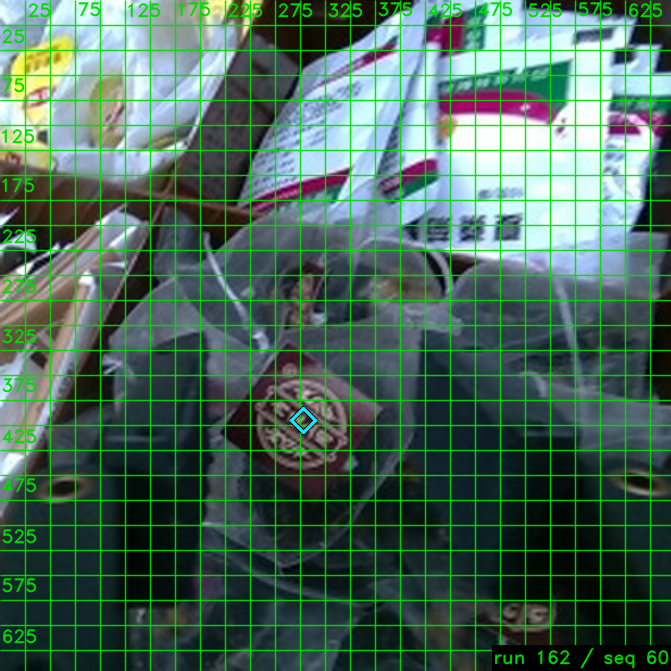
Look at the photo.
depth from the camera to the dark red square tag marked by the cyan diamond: 10.3 centimeters
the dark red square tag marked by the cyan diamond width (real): 2.0 centimeters
